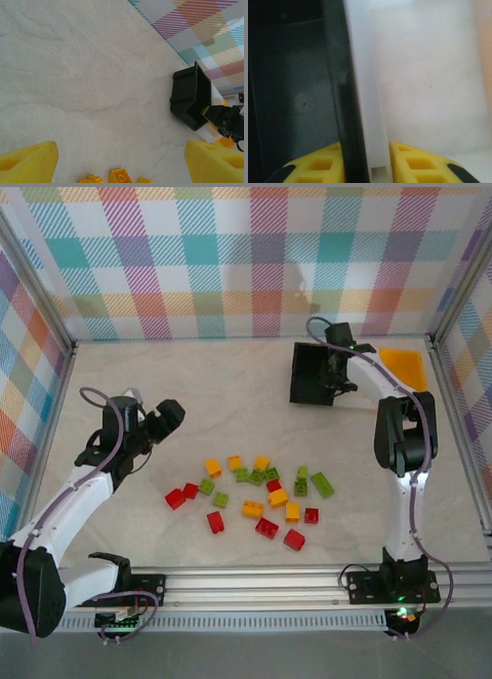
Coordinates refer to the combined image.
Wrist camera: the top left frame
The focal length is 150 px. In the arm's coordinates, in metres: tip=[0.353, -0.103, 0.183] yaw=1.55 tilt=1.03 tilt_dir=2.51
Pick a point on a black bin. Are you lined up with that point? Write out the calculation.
Black bin: pixel (188, 97)
Spot straight below the gripper: (39, 145)
Error right in the picture ≈ 0.336 m
Error up in the picture ≈ 0.117 m
Picture right, in the arm's axes = (cos(yaw), sin(yaw)) = (cos(1.55), sin(1.55)) = (0.021, 1.000)
Picture up, in the arm's axes = (-sin(yaw), cos(yaw)) = (-1.000, 0.021)
Move = error right * picture right + error up * picture up = 0.336 * (0.021, 1.000) + 0.117 * (-1.000, 0.021) = (-0.110, 0.338) m
Target = tip + move = (0.353, -0.103) + (-0.110, 0.338) = (0.243, 0.235) m
Distance to move = sqrt((-0.110)^2 + 0.338^2) = 0.355 m
Lined up (within 0.02 m)? 0.355 >= 0.02, so no
